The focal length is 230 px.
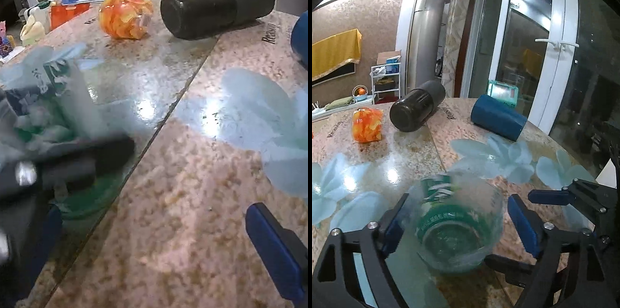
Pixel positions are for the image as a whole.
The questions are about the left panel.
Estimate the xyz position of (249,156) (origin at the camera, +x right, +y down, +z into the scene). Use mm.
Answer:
(68, 2, 156)

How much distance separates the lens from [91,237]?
132 mm

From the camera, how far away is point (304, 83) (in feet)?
0.666

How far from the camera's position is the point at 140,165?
0.162m

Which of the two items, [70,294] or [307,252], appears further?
[70,294]

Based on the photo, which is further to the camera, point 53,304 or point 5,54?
point 5,54

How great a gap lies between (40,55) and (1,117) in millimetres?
269

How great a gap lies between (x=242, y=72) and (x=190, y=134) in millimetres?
108

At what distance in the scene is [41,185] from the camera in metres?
0.064

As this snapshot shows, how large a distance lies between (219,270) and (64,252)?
3.56 inches

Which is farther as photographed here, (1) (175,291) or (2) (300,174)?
(2) (300,174)

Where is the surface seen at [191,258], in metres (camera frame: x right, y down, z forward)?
(0.021, 0.057, 0.119)

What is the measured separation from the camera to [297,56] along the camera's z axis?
0.781 ft

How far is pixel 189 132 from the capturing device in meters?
0.176

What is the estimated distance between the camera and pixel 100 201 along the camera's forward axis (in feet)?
0.465

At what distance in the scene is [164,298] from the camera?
0.347 ft

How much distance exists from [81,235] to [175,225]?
0.188ft
